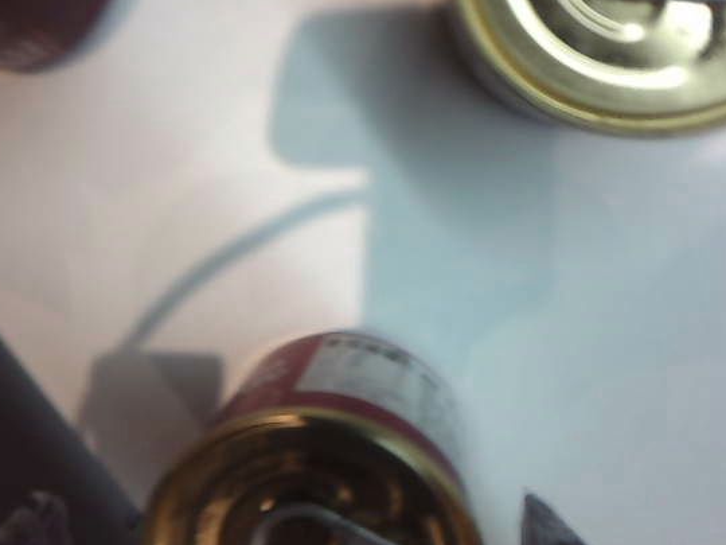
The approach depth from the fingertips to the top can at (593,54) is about 0.019 m.
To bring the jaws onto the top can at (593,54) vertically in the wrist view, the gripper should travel 0.064 m up.
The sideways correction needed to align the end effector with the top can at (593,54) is 0.039 m right.
